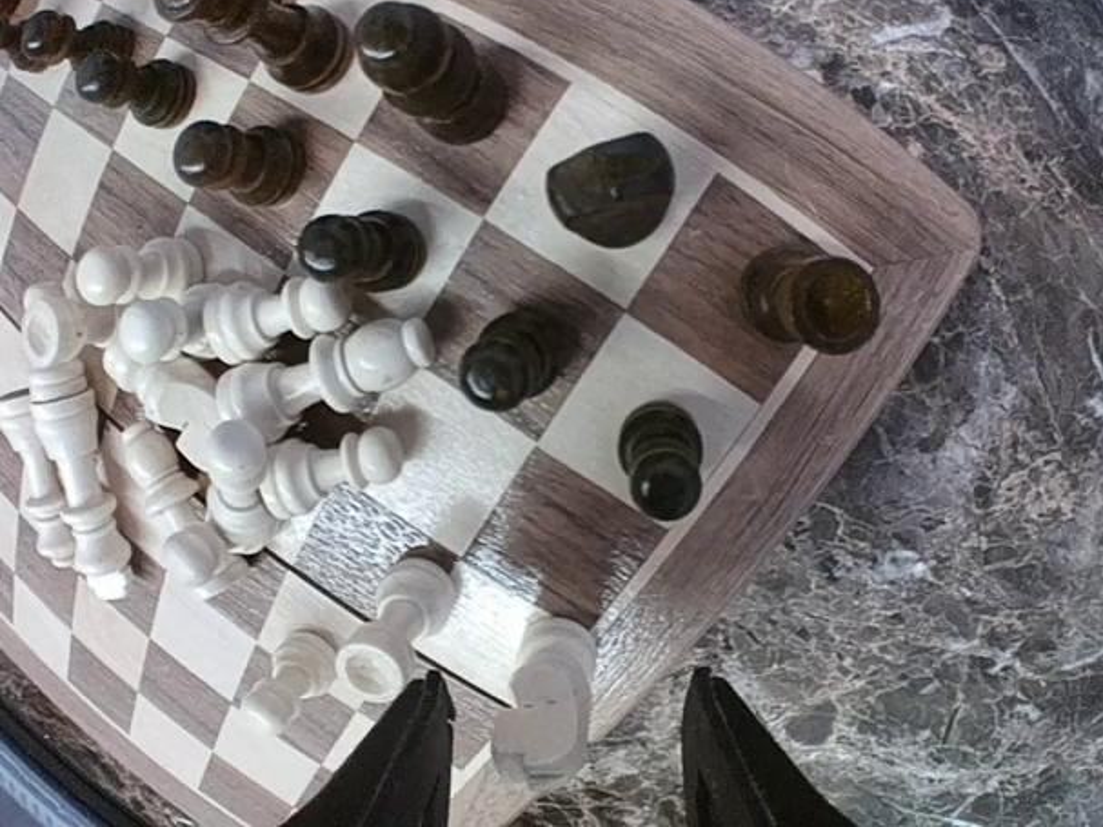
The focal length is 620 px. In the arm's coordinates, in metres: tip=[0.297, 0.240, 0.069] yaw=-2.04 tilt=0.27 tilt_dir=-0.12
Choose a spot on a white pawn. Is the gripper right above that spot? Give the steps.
White pawn: at (542, 735)
Spot straight below the gripper: (566, 708)
Error right in the picture ≈ -0.004 m
Error up in the picture ≈ -0.003 m
Picture right, in the arm's axes = (cos(yaw), sin(yaw)) = (cos(-2.04), sin(-2.04)) = (-0.452, -0.892)
Picture up, in the arm's axes = (-sin(yaw), cos(yaw)) = (0.892, -0.452)
Move = error right × picture right + error up × picture up = -0.004 × (-0.452, -0.892) + (-0.003) × (0.892, -0.452) = (-0.001, 0.005) m
Goal = tip + move = (0.297, 0.240) + (-0.001, 0.005) = (0.296, 0.245) m
Distance to move = √((-0.001)² + 0.005²) = 0.005 m
Lined up (within 0.02 m)? 0.005 < 0.02, so yes
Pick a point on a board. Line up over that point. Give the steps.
Board: at (604, 55)
Spot straight below the gripper: (566, 708)
Error right in the picture ≈ 0.004 m
Error up in the picture ≈ 0.109 m
Picture right, in the arm's axes = (cos(yaw), sin(yaw)) = (cos(-2.04), sin(-2.04)) = (-0.452, -0.892)
Picture up, in the arm's axes = (-sin(yaw), cos(yaw)) = (0.892, -0.452)
Move = error right × picture right + error up × picture up = 0.004 × (-0.452, -0.892) + 0.109 × (0.892, -0.452) = (0.095, -0.053) m
Goal = tip + move = (0.297, 0.240) + (0.095, -0.053) = (0.392, 0.187) m
Distance to move = √(0.095² + (-0.053)²) = 0.109 m
Lined up before the move (within 0.02 m)? 0.109 ≥ 0.02, so no
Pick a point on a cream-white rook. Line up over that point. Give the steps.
Cream-white rook: at (382, 355)
Spot straight below the gripper: (566, 708)
Error right in the picture ≈ -0.033 m
Error up in the picture ≈ 0.055 m
Picture right, in the arm's axes = (cos(yaw), sin(yaw)) = (cos(-2.04), sin(-2.04)) = (-0.452, -0.892)
Picture up, in the arm's axes = (-sin(yaw), cos(yaw)) = (0.892, -0.452)
Move = error right × picture right + error up × picture up = -0.033 × (-0.452, -0.892) + 0.055 × (0.892, -0.452) = (0.064, 0.005) m
Goal = tip + move = (0.297, 0.240) + (0.064, 0.005) = (0.361, 0.245) m
Distance to move = √(0.064² + 0.005²) = 0.064 m
Lined up before the move (within 0.02 m)? 0.064 ≥ 0.02, so no
